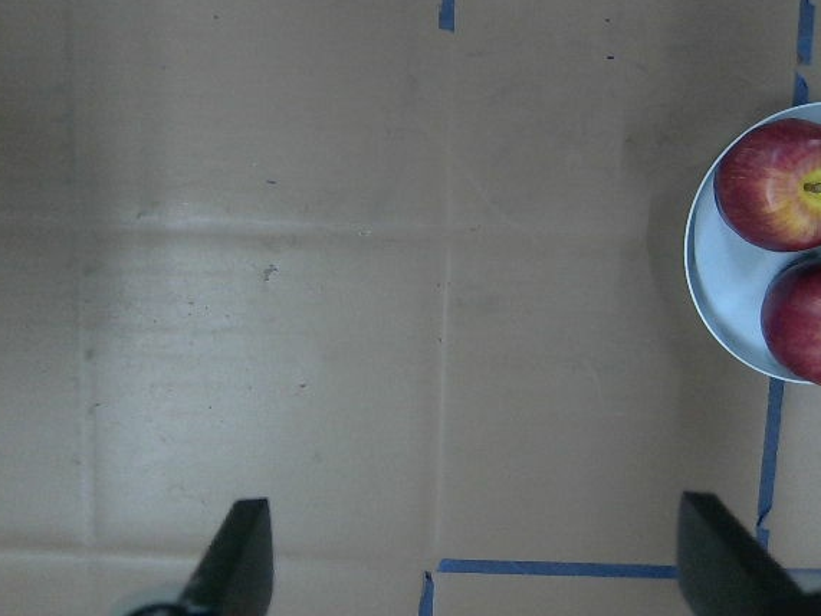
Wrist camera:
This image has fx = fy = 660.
Need to align with the apple at column 790, row 180: what's my horizontal and vertical correction?
right by 19.7 cm / up by 8.9 cm
gripper has to go right for the plate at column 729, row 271? Answer yes or no.
yes
The apple at column 790, row 180 — how far ahead of the fingertips along the approach axis?
22.6 cm
From the gripper's perspective, how far above or below its aim is the plate?
up by 3.1 cm
Distance the end effector must still advance to come level with the plate?
29.0 cm
